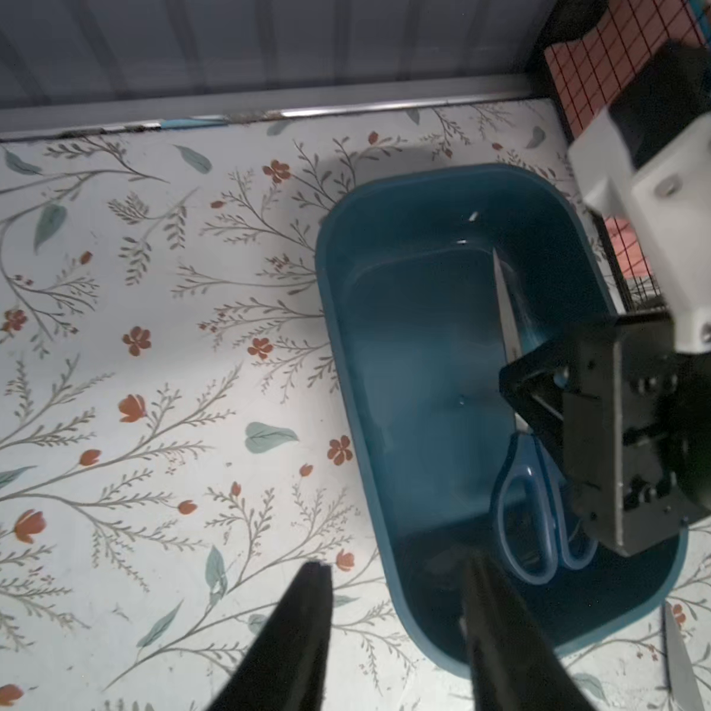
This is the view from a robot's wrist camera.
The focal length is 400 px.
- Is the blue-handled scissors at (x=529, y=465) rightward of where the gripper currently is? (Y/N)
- Y
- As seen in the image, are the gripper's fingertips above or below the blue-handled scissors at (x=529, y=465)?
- below
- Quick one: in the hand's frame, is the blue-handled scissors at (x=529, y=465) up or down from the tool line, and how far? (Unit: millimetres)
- down: 56 millimetres
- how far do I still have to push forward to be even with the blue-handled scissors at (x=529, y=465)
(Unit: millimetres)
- 102 millimetres
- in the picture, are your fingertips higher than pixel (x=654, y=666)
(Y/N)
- Y
